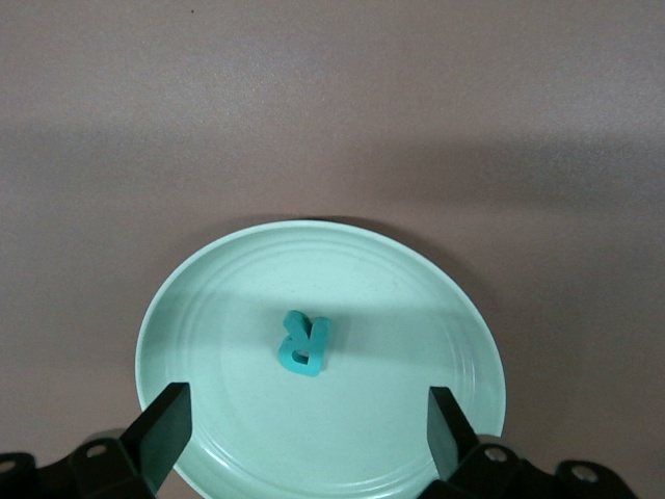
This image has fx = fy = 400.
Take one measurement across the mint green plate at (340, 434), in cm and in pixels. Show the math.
Physical size ~ 19.0 cm
Edges: (136, 359), (499, 359)
Apparent size = 499 - 136 = 363 px
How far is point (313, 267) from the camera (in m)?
0.217
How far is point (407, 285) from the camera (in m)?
0.212
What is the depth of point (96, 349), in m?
0.253
